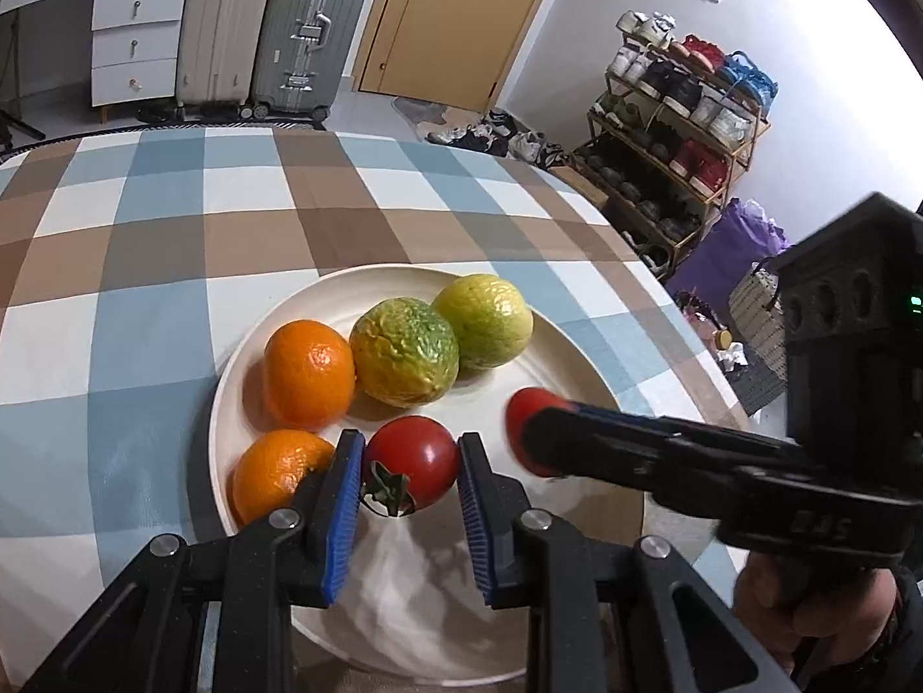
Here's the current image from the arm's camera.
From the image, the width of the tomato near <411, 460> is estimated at 2.8 cm.
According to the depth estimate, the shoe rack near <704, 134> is 99.2 cm from the camera.
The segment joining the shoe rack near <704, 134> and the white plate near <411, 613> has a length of 158.5 cm.
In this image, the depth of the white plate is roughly 12.6 cm.
